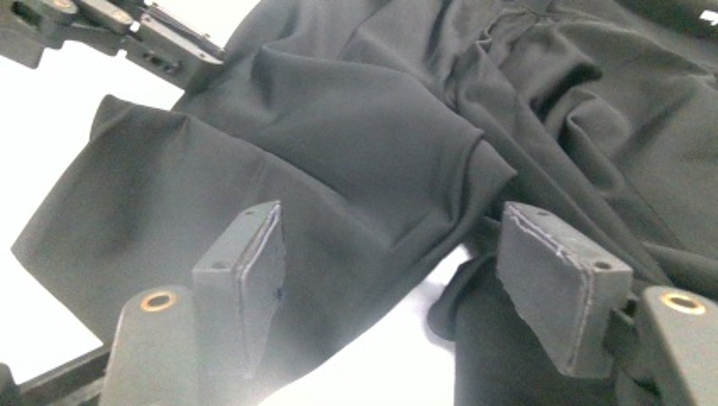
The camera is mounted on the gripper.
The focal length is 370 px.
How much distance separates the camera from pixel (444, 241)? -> Approx. 5.3 inches.
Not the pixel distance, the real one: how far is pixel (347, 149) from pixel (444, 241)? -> Approx. 2.5 inches.
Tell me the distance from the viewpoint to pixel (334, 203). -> Approx. 6.2 inches.
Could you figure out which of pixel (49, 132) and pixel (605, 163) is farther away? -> Pixel (49, 132).
